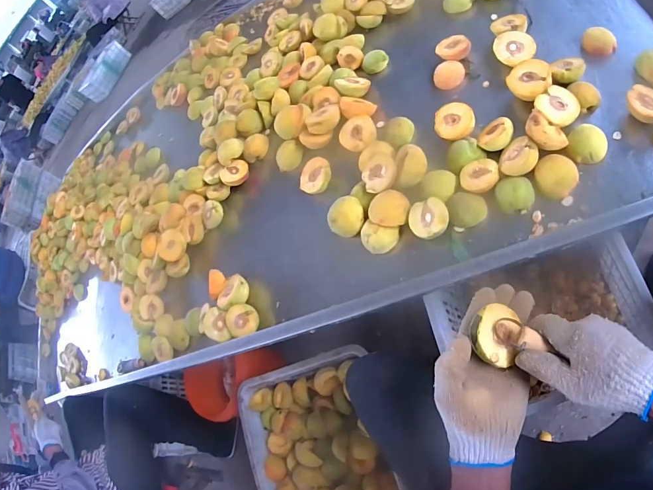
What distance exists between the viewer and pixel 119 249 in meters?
1.044

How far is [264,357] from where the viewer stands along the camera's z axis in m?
1.079

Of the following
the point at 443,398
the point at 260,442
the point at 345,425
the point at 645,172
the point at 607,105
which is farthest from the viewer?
the point at 260,442

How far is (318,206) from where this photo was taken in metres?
0.750

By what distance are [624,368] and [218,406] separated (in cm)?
97.3

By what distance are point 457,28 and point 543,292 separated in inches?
24.39

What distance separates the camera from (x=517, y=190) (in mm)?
505

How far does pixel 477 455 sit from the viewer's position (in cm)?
33.4

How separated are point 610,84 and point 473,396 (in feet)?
1.764

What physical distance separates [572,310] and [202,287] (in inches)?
32.14

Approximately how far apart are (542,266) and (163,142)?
118.1cm

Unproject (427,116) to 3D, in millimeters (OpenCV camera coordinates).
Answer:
(163, -220, 654)

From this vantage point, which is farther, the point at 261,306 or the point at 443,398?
the point at 261,306

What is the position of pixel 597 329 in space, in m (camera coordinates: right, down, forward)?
(0.242, 0.079, 0.305)

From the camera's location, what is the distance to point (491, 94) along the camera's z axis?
0.609 metres

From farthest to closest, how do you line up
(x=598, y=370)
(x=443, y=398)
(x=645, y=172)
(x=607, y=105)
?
(x=607, y=105) → (x=645, y=172) → (x=443, y=398) → (x=598, y=370)

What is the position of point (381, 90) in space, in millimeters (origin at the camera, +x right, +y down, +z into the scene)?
(96, -305, 768)

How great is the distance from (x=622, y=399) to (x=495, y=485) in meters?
0.151

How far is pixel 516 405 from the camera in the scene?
34.8 cm

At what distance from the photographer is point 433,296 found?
0.720 meters

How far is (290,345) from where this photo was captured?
113.7 centimetres

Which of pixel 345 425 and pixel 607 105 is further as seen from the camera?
pixel 345 425

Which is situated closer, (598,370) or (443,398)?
(598,370)
